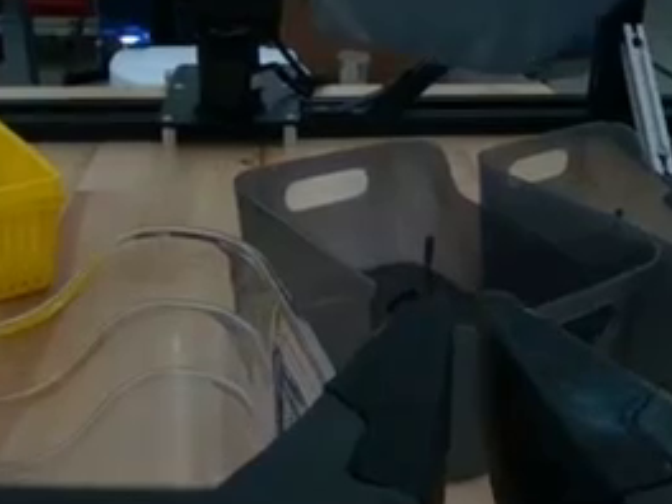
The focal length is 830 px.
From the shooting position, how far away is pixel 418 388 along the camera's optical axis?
0.08 metres

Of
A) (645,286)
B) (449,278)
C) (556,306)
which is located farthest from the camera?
(449,278)

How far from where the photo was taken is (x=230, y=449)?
0.38 m

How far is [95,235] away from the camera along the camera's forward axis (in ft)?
1.89

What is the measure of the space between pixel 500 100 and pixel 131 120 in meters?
0.36

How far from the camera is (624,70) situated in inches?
29.75

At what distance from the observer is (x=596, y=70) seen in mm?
787

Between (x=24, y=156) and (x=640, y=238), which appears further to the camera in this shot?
(x=24, y=156)

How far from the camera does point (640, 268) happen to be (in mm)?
369

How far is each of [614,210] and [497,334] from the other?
48.4 cm

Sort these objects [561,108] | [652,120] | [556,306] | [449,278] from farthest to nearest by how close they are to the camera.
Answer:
[561,108] > [652,120] > [449,278] > [556,306]

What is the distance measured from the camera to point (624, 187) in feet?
1.76

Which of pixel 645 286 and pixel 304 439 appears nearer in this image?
pixel 304 439

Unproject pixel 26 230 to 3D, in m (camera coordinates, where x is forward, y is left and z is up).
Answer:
(0.476, 0.172, 0.013)

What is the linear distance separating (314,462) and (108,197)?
60.0cm

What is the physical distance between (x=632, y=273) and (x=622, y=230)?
0.091ft

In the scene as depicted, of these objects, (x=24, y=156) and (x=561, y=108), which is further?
(x=561, y=108)

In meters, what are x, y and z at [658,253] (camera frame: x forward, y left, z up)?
(0.373, -0.150, -0.001)

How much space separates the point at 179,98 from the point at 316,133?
0.14m

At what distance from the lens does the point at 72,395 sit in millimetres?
414

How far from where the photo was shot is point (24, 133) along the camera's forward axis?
757 millimetres

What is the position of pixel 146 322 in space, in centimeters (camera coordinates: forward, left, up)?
(47.5, 10.5, -3.8)

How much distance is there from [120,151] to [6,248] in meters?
0.27
